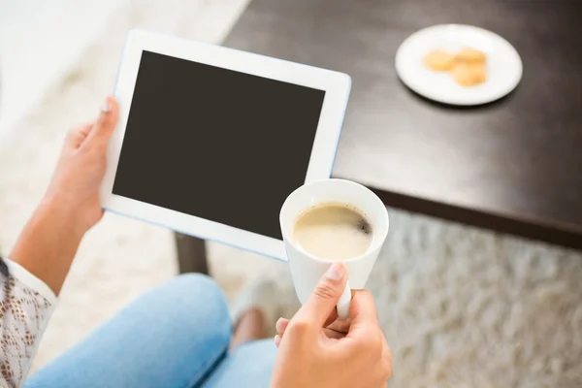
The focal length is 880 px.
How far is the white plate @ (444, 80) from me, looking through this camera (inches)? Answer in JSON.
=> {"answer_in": 43.3}
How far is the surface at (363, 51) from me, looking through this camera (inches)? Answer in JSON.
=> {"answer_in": 45.1}
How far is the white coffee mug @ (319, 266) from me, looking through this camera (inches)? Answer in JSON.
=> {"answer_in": 28.9}
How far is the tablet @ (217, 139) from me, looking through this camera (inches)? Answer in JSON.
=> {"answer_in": 35.9}
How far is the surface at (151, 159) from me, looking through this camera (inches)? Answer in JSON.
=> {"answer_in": 36.1}
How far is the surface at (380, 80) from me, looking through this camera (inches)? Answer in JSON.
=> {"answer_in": 43.8}
